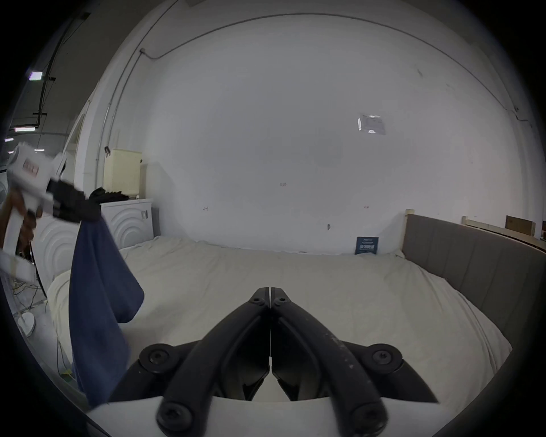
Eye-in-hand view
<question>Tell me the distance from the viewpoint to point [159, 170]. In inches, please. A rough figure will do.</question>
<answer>about 54 inches</answer>
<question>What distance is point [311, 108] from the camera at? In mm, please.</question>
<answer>about 1015 millimeters</answer>
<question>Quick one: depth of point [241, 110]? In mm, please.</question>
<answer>about 1114 millimeters</answer>
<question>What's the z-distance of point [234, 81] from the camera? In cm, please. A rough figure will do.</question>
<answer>about 108 centimeters</answer>
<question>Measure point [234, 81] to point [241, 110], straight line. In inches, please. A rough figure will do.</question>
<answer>about 14 inches</answer>
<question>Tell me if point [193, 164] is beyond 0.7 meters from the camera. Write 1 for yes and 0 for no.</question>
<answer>1</answer>
